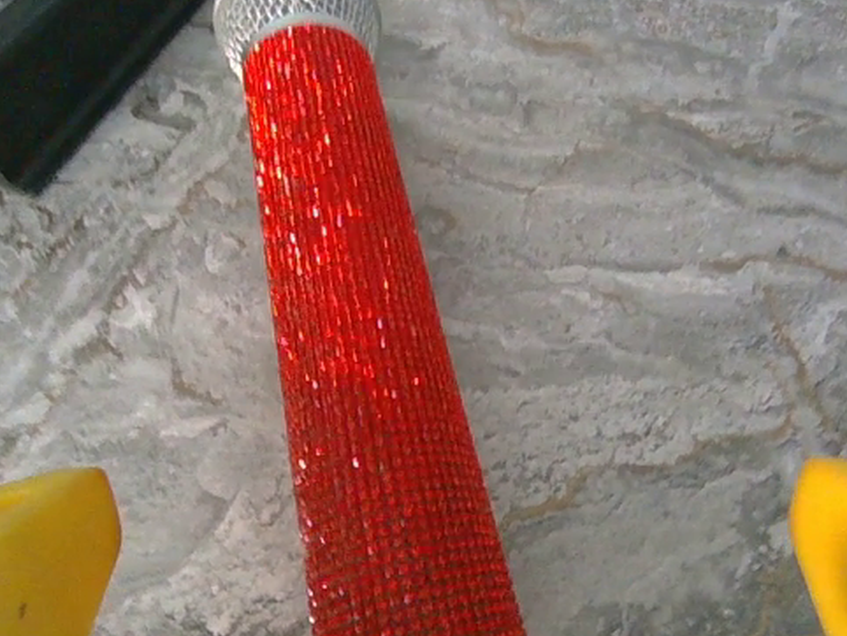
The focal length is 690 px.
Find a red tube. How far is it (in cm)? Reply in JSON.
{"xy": [405, 557], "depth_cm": 11.8}
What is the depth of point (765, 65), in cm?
24.4
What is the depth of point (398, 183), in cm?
17.2
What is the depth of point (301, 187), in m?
0.161
